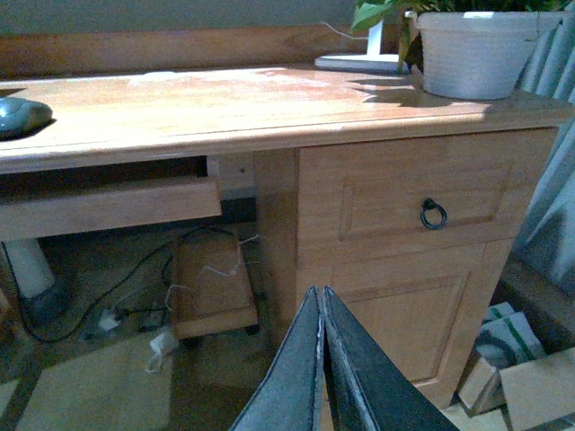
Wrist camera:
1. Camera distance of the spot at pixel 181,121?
17.7 inches, roughly.
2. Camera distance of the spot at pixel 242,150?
16.5 inches, roughly.
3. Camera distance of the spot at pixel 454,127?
18.3 inches, roughly.
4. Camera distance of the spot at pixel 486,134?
19.5 inches, roughly.
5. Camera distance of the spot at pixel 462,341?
30.1 inches, roughly.
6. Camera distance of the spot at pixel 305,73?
29.7 inches, roughly.
